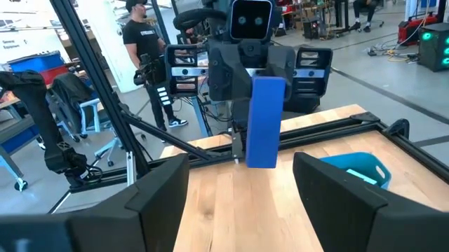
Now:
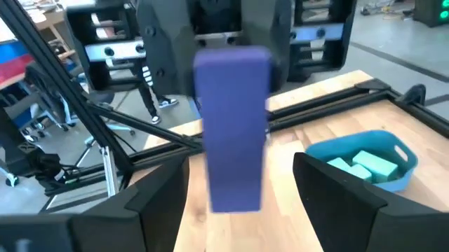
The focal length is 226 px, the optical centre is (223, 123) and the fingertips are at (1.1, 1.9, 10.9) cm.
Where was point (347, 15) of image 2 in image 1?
[327, 64]
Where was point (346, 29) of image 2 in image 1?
[326, 73]
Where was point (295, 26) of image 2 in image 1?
[296, 68]
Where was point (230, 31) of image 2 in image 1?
[258, 68]
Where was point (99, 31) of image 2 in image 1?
[177, 59]
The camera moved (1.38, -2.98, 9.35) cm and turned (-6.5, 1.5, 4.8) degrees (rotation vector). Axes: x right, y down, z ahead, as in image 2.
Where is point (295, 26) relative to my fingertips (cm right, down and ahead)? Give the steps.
In image 1: (296, 68)
Lens distortion: small
Without the rotation = (296, 68) rotated by (6.5, -1.5, -4.8) degrees = (286, 35)
Shift in x = 286 - 295 = -9 px, too small to triangulate
Depth by eye ≈ 16.3 cm
Right of the camera = (x - centre x) × depth / focal length = (295 - 223) × 16.3 / 226 = 5.2 cm
Down from the camera = (y - centre y) × depth / focal length = (26 - 123) × 16.3 / 226 = -7.0 cm
From the fingertips = (right, down, depth) - fingertips = (5.2, -7.0, 16.3) - (1.1, 1.9, 10.9) = (4.1, -8.9, 5.4) cm
If I closed now, would that point be between the fingertips? no
